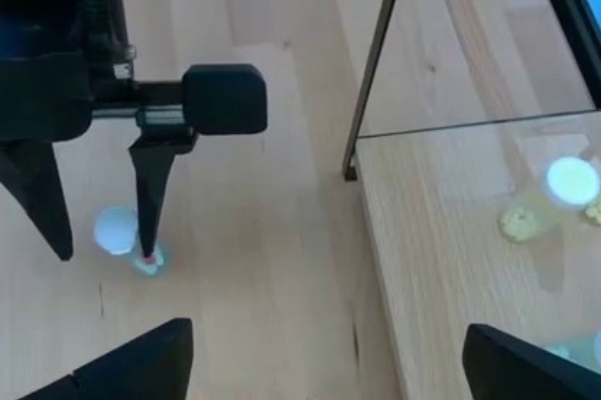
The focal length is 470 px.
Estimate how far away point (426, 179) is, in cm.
29.9
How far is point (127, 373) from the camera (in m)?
0.075
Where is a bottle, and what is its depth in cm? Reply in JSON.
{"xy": [564, 191], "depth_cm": 22.9}
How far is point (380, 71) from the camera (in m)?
0.380
